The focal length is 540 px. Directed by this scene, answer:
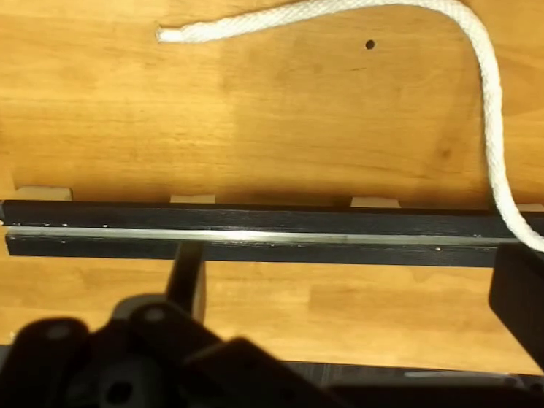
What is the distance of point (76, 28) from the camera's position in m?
0.521

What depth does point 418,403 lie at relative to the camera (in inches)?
3.59

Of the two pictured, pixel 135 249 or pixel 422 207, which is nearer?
pixel 135 249

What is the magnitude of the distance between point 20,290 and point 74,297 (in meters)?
0.071

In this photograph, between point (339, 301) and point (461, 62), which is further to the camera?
point (339, 301)

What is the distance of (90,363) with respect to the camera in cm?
10.6

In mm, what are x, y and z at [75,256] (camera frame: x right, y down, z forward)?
(-220, 59, 591)

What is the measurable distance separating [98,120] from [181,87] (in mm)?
99

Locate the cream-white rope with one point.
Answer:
[489, 84]

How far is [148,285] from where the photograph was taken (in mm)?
688

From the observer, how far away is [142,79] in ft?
1.798

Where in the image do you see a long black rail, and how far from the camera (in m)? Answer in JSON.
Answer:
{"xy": [294, 220], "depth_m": 0.571}

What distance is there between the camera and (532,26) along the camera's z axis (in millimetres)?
523

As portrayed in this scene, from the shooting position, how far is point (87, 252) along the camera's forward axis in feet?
1.932

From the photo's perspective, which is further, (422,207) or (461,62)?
(422,207)

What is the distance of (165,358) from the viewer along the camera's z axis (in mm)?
101

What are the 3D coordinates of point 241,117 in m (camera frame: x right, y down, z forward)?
(-0.033, -0.092, 0.570)

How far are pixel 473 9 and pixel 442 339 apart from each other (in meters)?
0.431

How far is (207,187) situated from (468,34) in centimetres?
31.2
